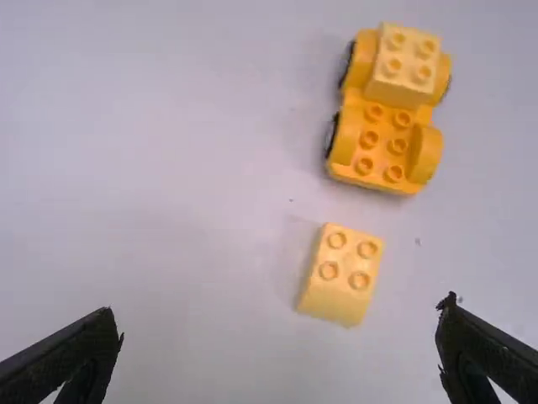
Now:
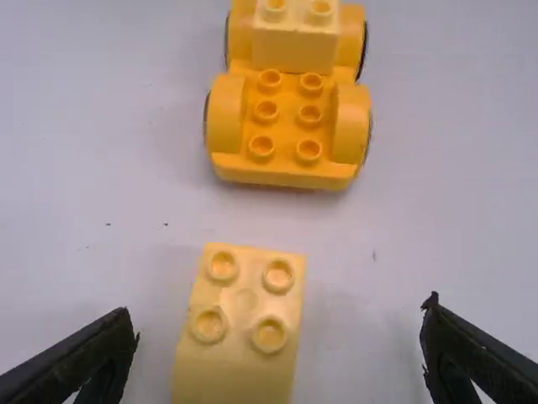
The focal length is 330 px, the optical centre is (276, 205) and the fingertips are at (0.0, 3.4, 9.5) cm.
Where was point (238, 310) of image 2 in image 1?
[344, 264]
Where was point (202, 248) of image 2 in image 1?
[323, 225]
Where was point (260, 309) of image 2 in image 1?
[356, 266]
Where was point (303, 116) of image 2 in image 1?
[394, 146]
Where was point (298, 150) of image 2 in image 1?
[388, 171]
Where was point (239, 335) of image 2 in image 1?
[344, 277]
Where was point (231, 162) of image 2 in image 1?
[344, 170]
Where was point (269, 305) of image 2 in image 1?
[361, 264]
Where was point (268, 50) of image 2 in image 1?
[380, 93]
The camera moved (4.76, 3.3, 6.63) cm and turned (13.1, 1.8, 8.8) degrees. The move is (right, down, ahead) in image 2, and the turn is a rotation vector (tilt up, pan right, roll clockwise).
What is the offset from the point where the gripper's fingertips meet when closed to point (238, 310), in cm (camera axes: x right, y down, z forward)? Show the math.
Match in image 1: (344, 264)
Lens distortion: small
Corrected for the turn = (344, 264) rotated by (-13.1, -1.8, -8.8) degrees = (352, 334)
Shift in x = 352 - 238 = 114 px
Pixels from centre = 352 - 276 = 76 px
Depth = (focal length * move right - pixels from centre * move ahead) / shift = (330 * 4.76 - 76 * 6.63) / 114 = (1570.8 - 503.88) / 114 = 1066.92 / 114 = 9.4 cm
Right of the camera = (x - centre x) * depth / focal length = (238 - 276) * 9.4 / 330 = -1.1 cm
Down from the camera = (y - centre y) * depth / focal length = (310 - 205) * 9.4 / 330 = 3.0 cm
Offset = (right, down, depth) - fingertips = (-1.1, 3.0, 9.4) - (0.0, 3.4, 9.5) = (-1.1, -0.4, -0.1) cm
Between the fingers? yes
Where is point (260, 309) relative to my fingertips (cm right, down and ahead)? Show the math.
Match in image 1: (356, 266)
Lens distortion: small
Corrected for the turn = (356, 266) rotated by (-13.1, -1.8, -8.8) degrees = (365, 334)
Shift in x = 365 - 260 = 105 px
Pixels from centre = 365 - 276 = 89 px
Depth = (focal length * move right - pixels from centre * move ahead) / shift = (330 * 4.76 - 89 * 6.63) / 105 = (1570.8 - 590.07) / 105 = 980.73 / 105 = 9.3 cm
Right of the camera = (x - centre x) * depth / focal length = (260 - 276) * 9.3 / 330 = -0.5 cm
Down from the camera = (y - centre y) * depth / focal length = (309 - 205) * 9.3 / 330 = 2.9 cm
Offset = (right, down, depth) - fingertips = (-0.5, 2.9, 9.3) - (0.0, 3.4, 9.5) = (-0.5, -0.5, -0.2) cm
Between the fingers? yes
